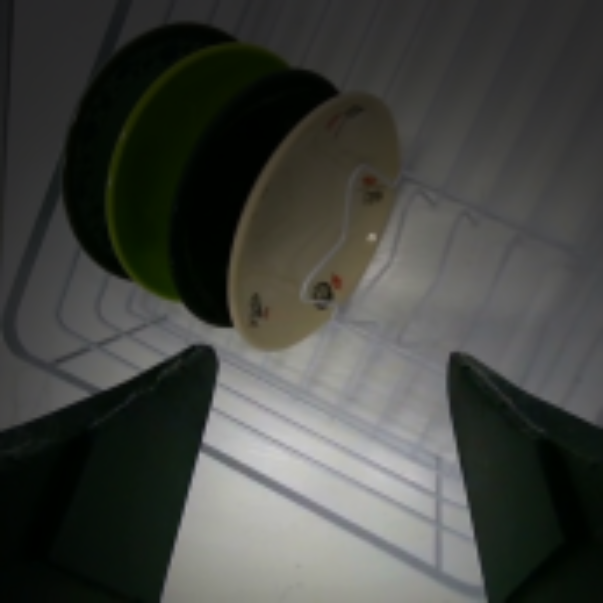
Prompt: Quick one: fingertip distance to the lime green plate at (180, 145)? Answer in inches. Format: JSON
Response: {"answer_in": 6.1}

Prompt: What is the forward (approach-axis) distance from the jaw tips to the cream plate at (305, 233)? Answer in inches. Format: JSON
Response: {"answer_in": 5.0}

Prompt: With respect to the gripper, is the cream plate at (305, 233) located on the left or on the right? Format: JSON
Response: {"answer": "left"}

